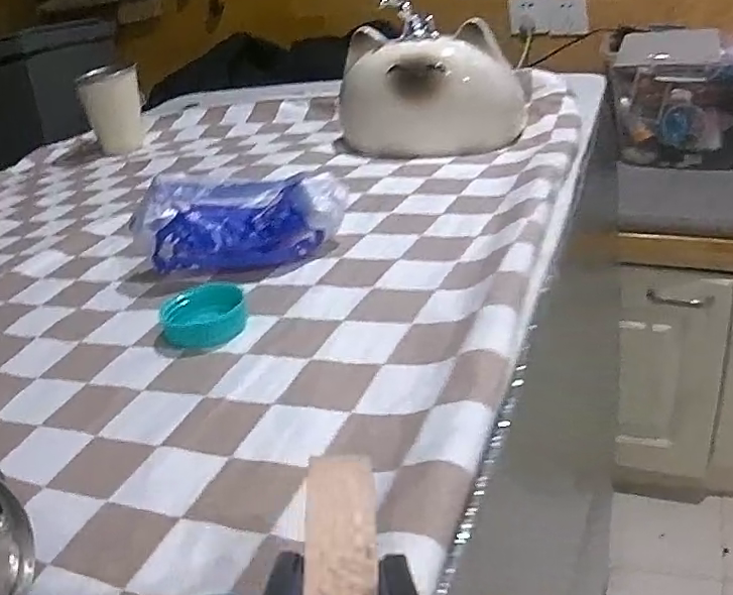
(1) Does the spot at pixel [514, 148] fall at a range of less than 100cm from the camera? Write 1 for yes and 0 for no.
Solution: 1
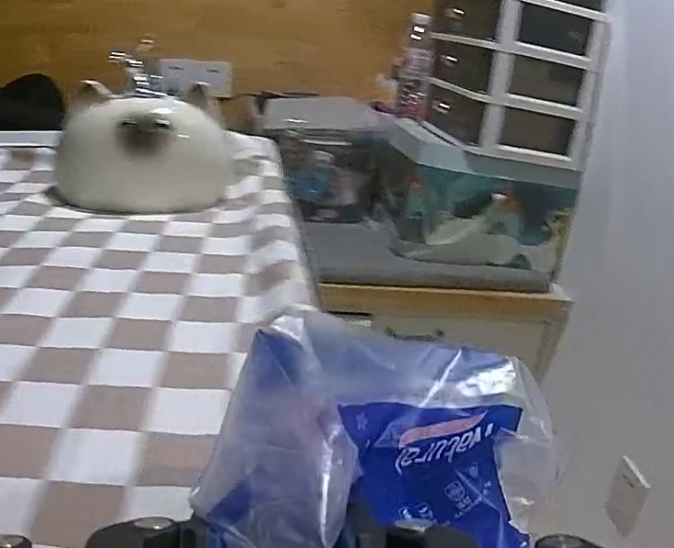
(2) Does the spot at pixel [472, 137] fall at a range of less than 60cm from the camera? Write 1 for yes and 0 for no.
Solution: 0
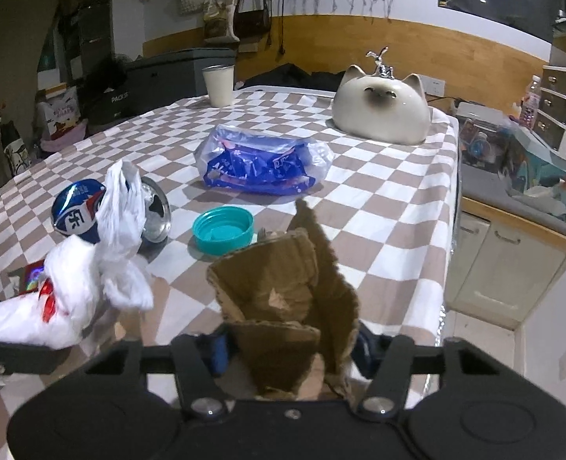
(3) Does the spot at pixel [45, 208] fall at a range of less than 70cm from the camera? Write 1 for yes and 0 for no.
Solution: 1
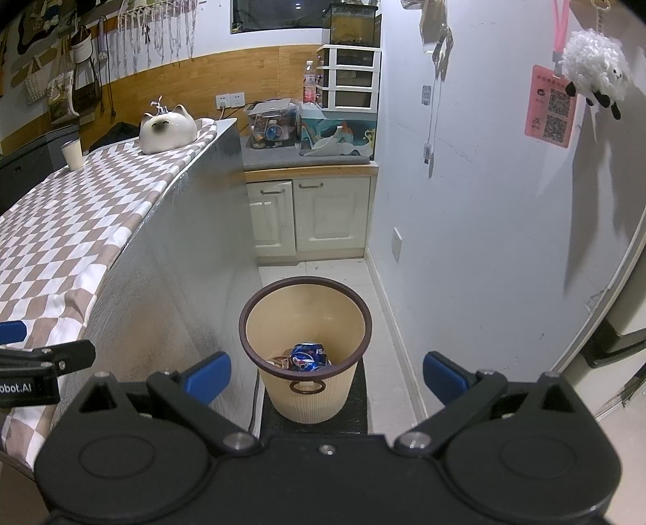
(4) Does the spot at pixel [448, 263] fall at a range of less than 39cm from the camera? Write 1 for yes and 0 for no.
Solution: 0
